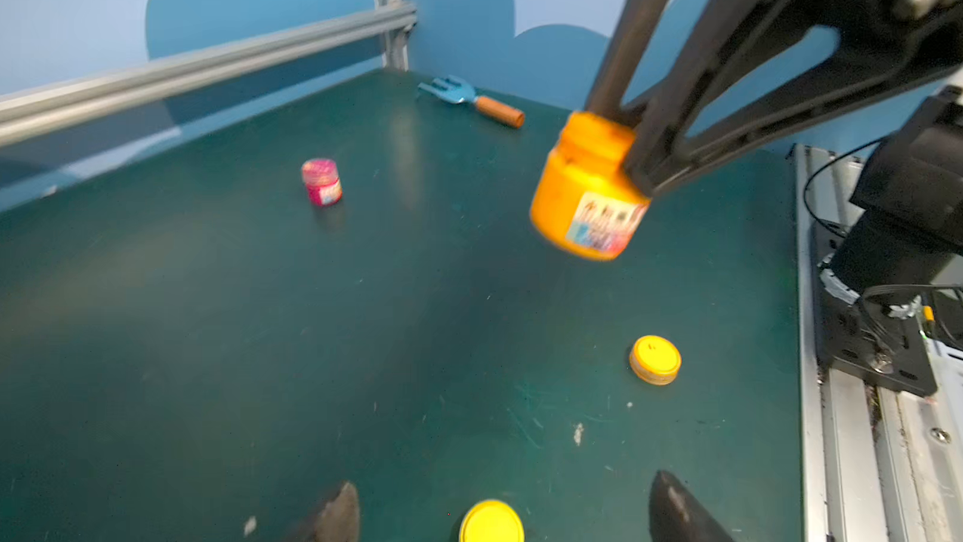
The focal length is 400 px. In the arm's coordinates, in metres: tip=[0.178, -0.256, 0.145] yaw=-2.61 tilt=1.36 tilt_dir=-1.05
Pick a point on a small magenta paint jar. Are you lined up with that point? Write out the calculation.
Small magenta paint jar: at (318, 171)
Where the gripper would land if lowered vertically: below the picture
Error right in the picture ≈ -0.175 m
Error up in the picture ≈ 0.316 m
Picture right, in the arm's axes = (cos(yaw), sin(yaw)) = (cos(-2.61), sin(-2.61)) = (-0.862, -0.507)
Picture up, in the arm's axes = (-sin(yaw), cos(yaw)) = (0.507, -0.862)
Move = error right · picture right + error up · picture up = -0.175 · (-0.862, -0.507) + 0.316 · (0.507, -0.862) = (0.311, -0.184) m
Goal = tip + move = (0.178, -0.256) + (0.311, -0.184) = (0.489, -0.440) m
Distance to move = √(0.311² + (-0.184)²) = 0.361 m
Lined up (within 0.02 m)? 0.361 ≥ 0.02, so no
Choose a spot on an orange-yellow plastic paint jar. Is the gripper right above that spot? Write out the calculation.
Orange-yellow plastic paint jar: at (589, 206)
Where the gripper would land if lowered vertically: below the picture
Error right in the picture ≈ 0.025 m
Error up in the picture ≈ 0.061 m
Picture right, in the arm's axes = (cos(yaw), sin(yaw)) = (cos(-2.61), sin(-2.61)) = (-0.862, -0.507)
Picture up, in the arm's axes = (-sin(yaw), cos(yaw)) = (0.507, -0.862)
Move = error right · picture right + error up · picture up = 0.025 · (-0.862, -0.507) + 0.061 · (0.507, -0.862) = (0.009, -0.065) m
Goal = tip + move = (0.178, -0.256) + (0.009, -0.065) = (0.187, -0.321) m
Distance to move = √(0.009² + (-0.065)²) = 0.066 m
Lined up (within 0.02 m)? 0.066 ≥ 0.02, so no
